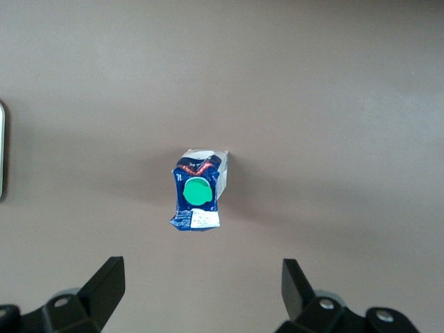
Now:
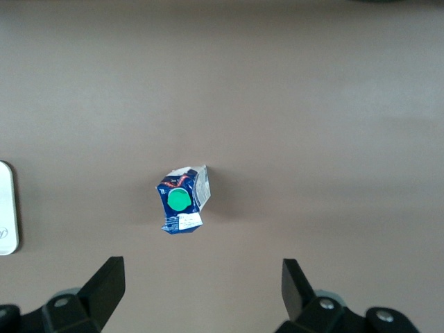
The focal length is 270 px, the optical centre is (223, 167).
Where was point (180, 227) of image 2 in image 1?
[192, 225]
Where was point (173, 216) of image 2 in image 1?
[186, 209]
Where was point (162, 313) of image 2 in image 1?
[146, 299]
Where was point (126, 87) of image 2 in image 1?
[154, 40]
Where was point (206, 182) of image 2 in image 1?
[225, 170]
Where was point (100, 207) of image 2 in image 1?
[99, 172]
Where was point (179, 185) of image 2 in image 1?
[199, 173]
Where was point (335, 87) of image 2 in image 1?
[398, 92]
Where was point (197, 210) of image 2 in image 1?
[216, 209]
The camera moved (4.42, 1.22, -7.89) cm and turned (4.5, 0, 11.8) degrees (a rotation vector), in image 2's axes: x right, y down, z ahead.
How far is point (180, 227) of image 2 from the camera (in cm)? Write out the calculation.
Match in image 1: (192, 225)
Lens distortion: small
With the camera's turn undone = (192, 225) rotated by (-4.5, 0, -11.8) degrees = (206, 253)
Parallax in x = 206 - 180 = 26 px
Pixels from centre = 206 - 223 = -17 px
Depth = (focal length × move right - pixels from centre × move ahead) / parallax = (270 × 4.42 - (-17) × (-7.89)) / 26 = (1193.4 - 134.13) / 26 = 1059.27 / 26 = 40.7 cm
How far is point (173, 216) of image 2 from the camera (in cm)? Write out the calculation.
Match in image 1: (186, 209)
Lens distortion: small
With the camera's turn undone = (186, 209) rotated by (-4.5, 0, -11.8) degrees = (197, 238)
Parallax in x = 197 - 173 = 24 px
Pixels from centre = 197 - 223 = -26 px
Depth = (focal length × move right - pixels from centre × move ahead) / parallax = (270 × 4.42 - (-26) × (-7.89)) / 24 = (1193.4 - 205.14) / 24 = 988.26 / 24 = 41.2 cm
